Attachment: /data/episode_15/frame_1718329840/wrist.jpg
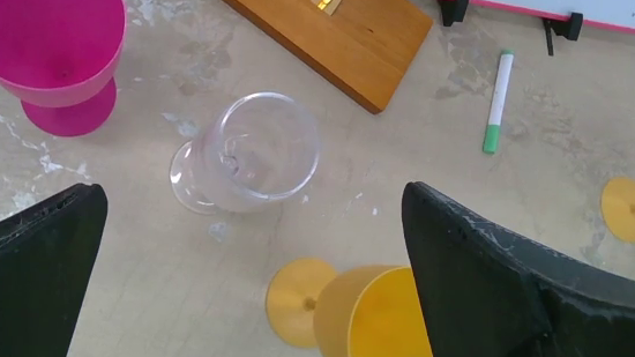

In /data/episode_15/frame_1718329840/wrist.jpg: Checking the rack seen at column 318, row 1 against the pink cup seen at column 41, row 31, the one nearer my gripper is the pink cup.
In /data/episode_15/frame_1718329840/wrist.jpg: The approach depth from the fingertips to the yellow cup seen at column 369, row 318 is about 45 millimeters.
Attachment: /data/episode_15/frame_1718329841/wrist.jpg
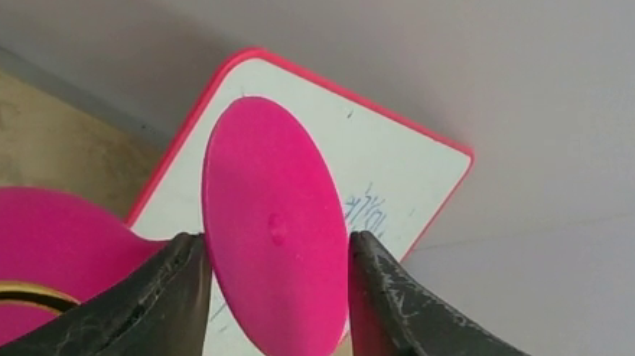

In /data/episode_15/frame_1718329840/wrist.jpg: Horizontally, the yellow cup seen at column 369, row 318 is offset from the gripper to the right.
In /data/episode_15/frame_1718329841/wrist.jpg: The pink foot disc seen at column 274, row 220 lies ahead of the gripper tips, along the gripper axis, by 13 millimeters.
